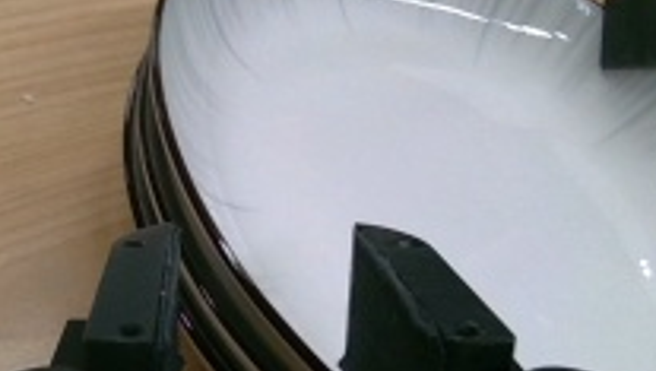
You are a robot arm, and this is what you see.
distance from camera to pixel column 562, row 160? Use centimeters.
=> Approximately 22.3 centimeters.
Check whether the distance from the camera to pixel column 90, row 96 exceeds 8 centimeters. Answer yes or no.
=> Yes.
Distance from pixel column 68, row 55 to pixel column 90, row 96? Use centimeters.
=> Approximately 1.7 centimeters.
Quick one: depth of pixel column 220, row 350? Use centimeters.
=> Approximately 9.9 centimeters.
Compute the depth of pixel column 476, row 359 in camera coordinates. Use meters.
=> Approximately 0.073 meters.
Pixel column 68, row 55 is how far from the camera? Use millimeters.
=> Approximately 195 millimeters.
